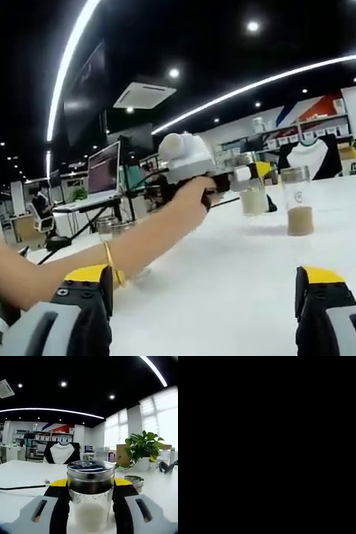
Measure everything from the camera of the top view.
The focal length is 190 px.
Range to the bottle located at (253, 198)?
33.0 cm
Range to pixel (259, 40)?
229.7 cm
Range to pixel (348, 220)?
24.8 cm
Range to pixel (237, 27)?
200.6 cm
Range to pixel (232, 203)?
76.8 cm
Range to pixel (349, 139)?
298.5 cm
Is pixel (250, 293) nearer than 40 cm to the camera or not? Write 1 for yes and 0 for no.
1
